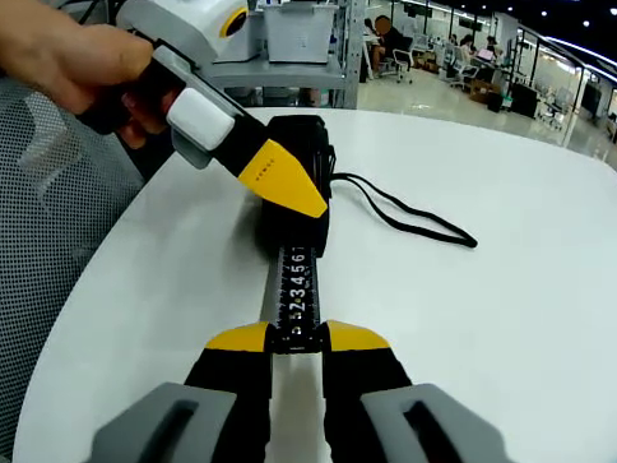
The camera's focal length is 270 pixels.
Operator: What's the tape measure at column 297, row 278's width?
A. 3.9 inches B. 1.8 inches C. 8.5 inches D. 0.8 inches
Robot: D. 0.8 inches
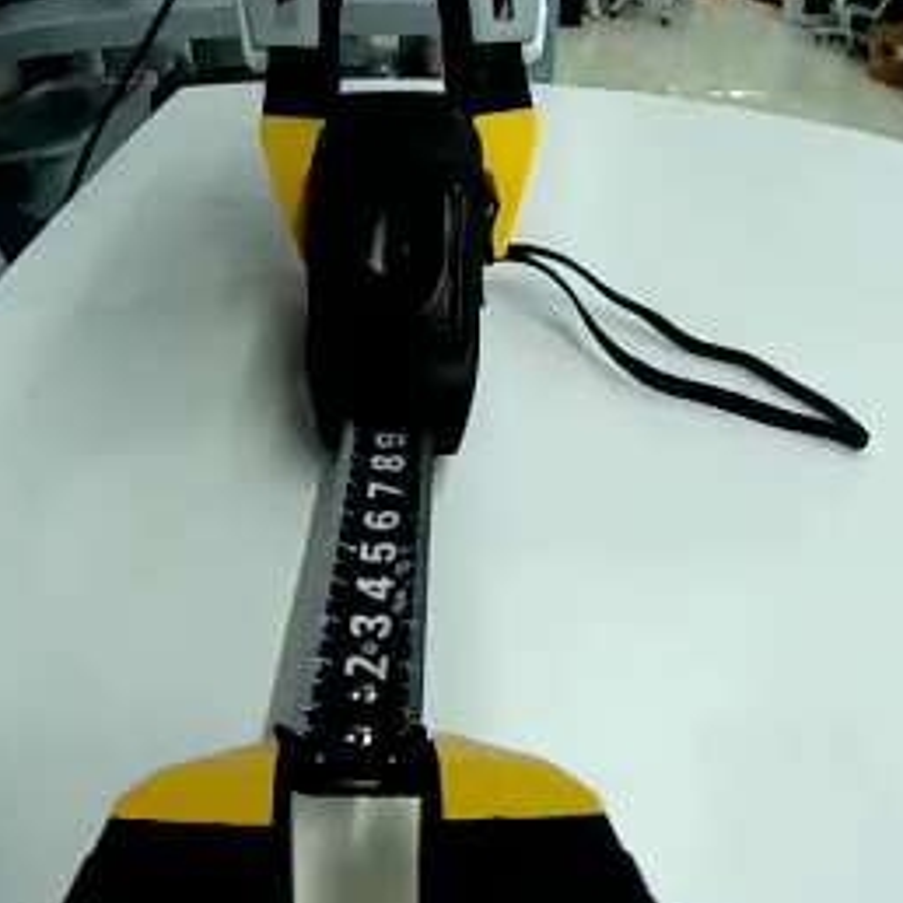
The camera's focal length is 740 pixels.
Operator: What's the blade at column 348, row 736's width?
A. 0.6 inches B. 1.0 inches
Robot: B. 1.0 inches
